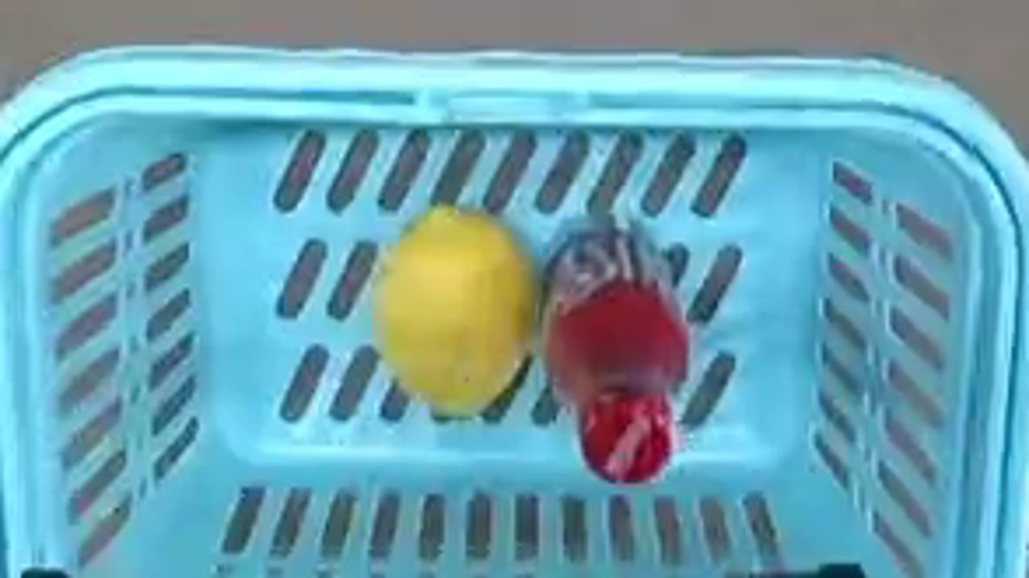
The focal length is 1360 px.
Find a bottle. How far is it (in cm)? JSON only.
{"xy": [614, 334], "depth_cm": 43.5}
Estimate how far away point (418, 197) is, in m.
0.567
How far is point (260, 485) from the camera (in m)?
0.574
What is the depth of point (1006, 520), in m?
0.410
